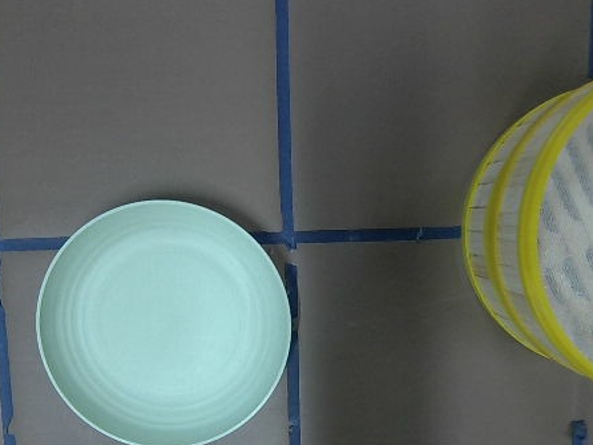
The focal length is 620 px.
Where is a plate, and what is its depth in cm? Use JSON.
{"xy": [164, 327], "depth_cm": 50.4}
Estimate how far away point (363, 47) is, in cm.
48.1
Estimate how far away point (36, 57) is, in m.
0.48
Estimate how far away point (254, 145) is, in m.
0.49
